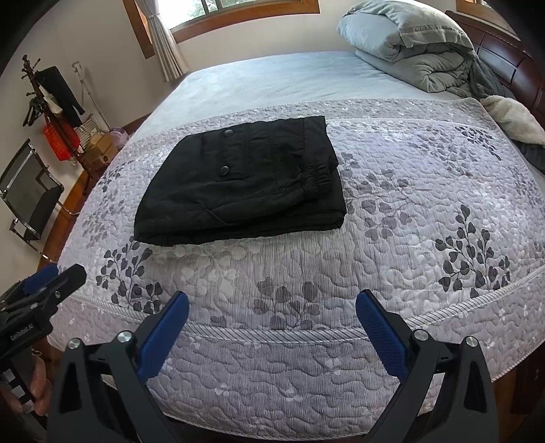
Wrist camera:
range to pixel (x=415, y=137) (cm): 35
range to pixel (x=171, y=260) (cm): 28
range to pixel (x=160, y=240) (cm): 29
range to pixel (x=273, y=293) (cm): 24
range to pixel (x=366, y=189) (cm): 30
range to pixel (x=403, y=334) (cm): 7
